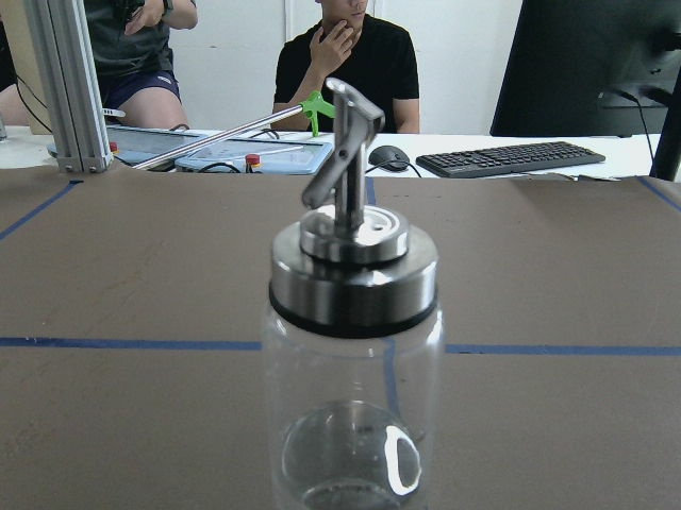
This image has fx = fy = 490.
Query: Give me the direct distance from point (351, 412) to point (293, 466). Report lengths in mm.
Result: They're about 31 mm apart.
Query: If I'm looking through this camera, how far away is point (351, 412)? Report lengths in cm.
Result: Approximately 14.4 cm.
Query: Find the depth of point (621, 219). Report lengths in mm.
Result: 602 mm or so.
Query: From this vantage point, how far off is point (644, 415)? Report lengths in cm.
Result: 31.4 cm, roughly.
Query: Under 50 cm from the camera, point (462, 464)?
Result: yes
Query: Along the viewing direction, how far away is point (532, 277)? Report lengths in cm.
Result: About 46.8 cm.
